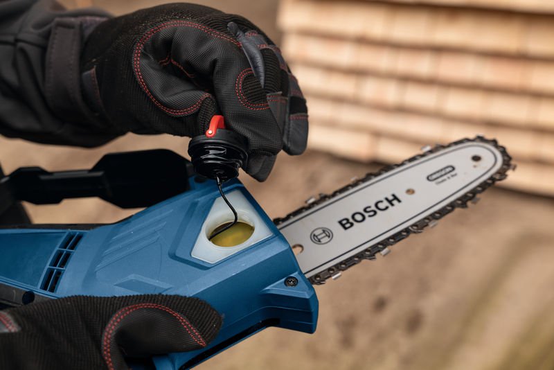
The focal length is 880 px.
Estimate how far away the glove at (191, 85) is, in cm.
54.5
